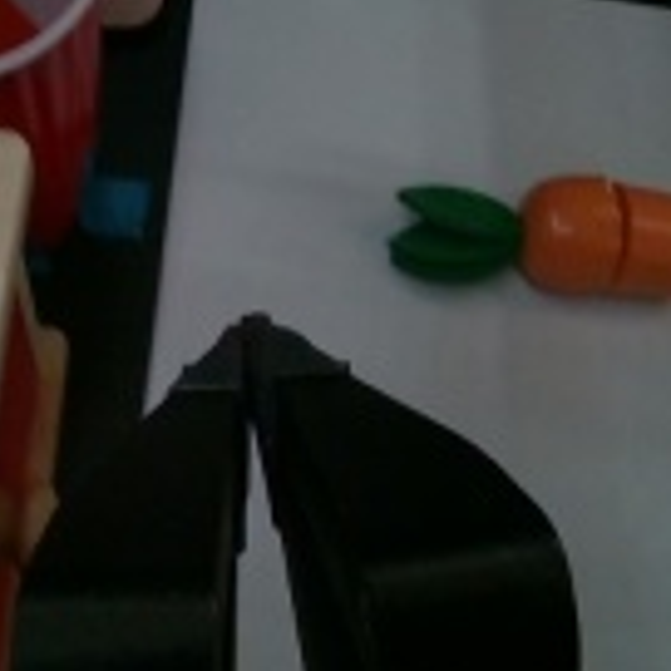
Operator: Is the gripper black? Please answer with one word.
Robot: Yes
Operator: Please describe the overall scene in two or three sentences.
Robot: A black gripper with its tips together extends over a white, sheet-like surface. A toy carrot with green leaves lies on the right and is cut off by the edge of the image. On the left, a dark area contains a red object with a pale rim, a small blue patch, and pieces that appear to be light-coloured wood.
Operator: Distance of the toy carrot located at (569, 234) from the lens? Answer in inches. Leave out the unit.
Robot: 14
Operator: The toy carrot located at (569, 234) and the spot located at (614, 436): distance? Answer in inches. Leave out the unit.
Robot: 3
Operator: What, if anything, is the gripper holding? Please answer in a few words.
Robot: Nothing.
